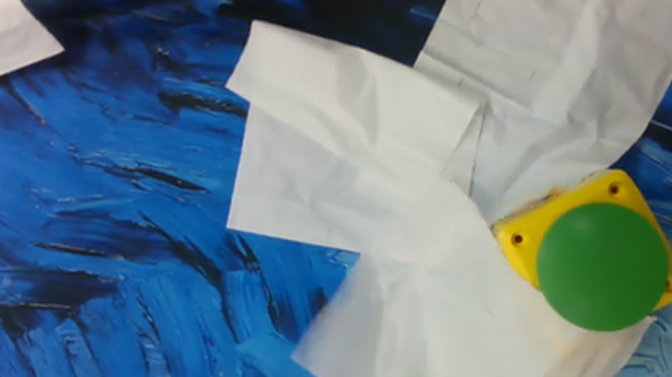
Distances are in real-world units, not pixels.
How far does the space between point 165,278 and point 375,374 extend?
0.139 m

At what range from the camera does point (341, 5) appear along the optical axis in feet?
1.443

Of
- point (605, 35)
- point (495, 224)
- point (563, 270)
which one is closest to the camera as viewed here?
point (563, 270)

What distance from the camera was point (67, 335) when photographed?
462 mm

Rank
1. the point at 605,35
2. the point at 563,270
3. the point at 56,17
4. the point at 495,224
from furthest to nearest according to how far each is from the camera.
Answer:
1. the point at 56,17
2. the point at 605,35
3. the point at 495,224
4. the point at 563,270

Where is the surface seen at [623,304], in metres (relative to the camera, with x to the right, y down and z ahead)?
(0.132, 0.053, 0.329)

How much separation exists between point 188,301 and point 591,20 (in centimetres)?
29.0

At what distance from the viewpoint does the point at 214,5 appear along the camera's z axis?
45.1cm

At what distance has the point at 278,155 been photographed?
442 mm

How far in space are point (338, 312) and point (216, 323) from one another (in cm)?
7.5

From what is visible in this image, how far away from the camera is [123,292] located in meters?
0.457

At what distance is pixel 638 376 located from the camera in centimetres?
41.0

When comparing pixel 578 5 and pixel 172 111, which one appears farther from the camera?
pixel 172 111

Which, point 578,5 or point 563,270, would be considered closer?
point 563,270

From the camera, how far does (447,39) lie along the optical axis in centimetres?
43.0

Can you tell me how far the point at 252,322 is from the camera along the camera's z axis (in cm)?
44.4

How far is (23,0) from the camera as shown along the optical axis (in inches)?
16.60

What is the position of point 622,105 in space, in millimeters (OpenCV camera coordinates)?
(165, -48, 414)

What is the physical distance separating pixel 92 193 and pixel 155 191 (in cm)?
4.0

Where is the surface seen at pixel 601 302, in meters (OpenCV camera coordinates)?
(0.122, 0.052, 0.331)

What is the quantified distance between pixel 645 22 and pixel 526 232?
15.5 cm

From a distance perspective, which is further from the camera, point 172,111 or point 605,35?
point 172,111

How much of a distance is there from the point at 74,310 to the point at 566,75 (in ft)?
1.070
